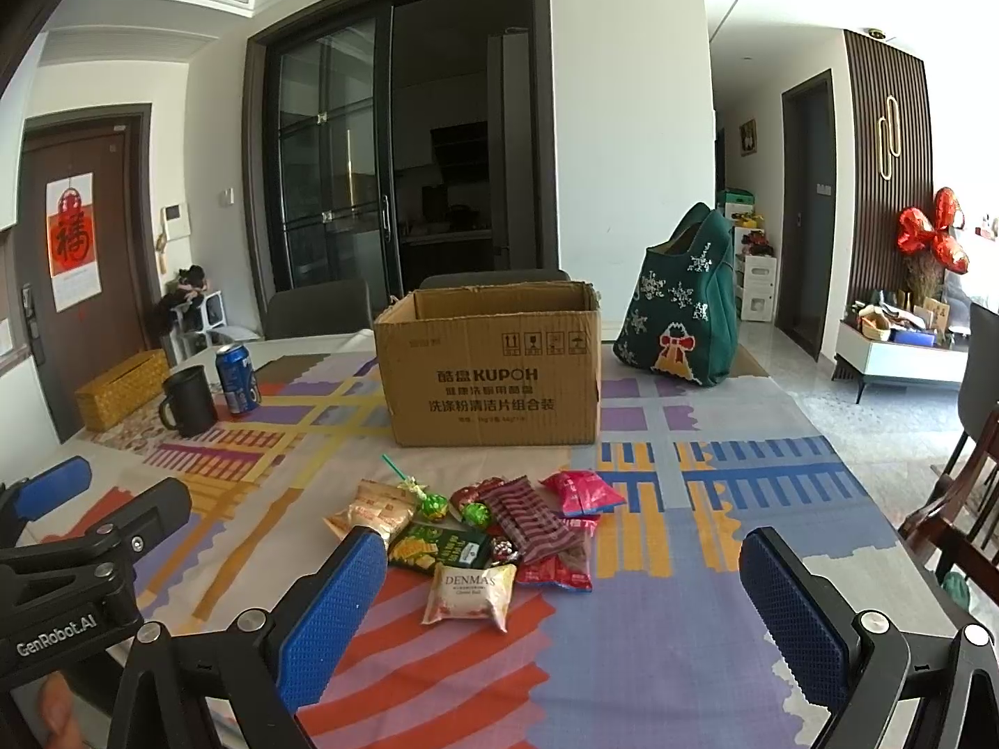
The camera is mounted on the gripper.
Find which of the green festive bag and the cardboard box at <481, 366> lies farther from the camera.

green festive bag

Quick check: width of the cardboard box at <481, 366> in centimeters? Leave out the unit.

23

